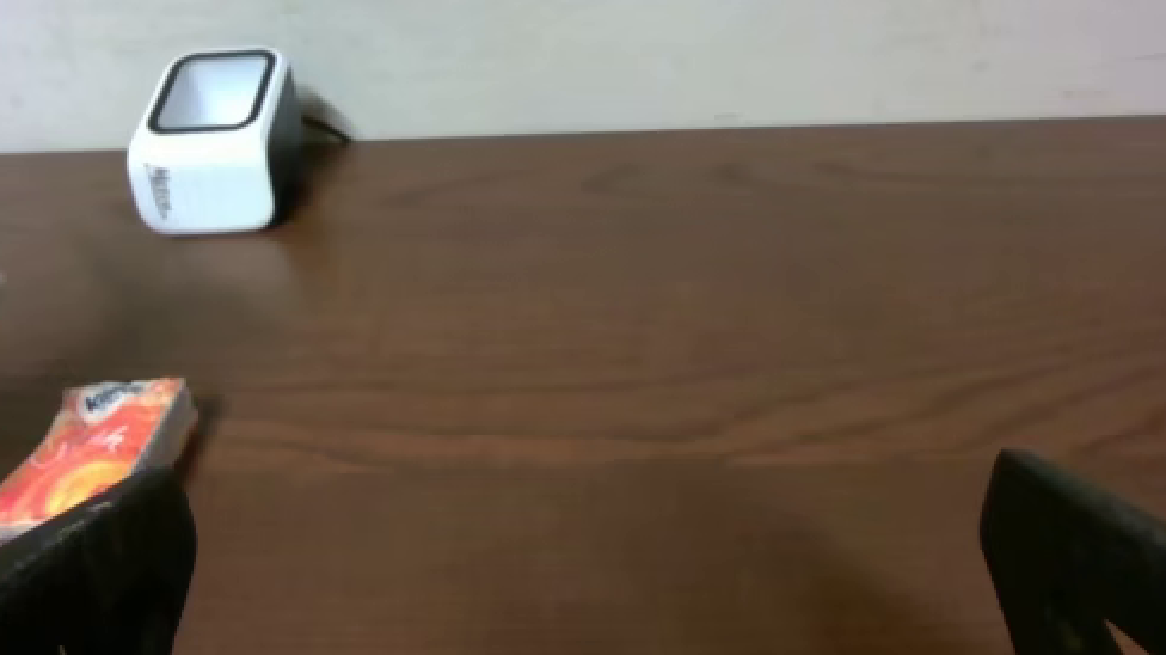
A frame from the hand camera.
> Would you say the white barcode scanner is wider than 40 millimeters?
Yes
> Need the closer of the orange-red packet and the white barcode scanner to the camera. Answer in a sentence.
Of the white barcode scanner and the orange-red packet, the one nearer the lens is the orange-red packet.
